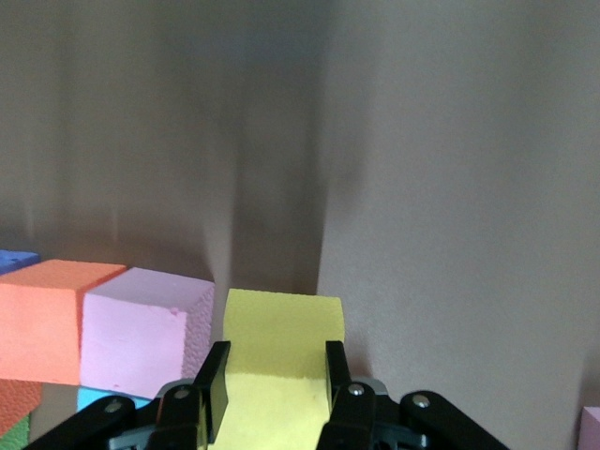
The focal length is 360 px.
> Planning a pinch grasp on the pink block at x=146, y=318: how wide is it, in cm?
8.1 cm
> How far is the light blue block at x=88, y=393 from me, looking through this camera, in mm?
223 mm
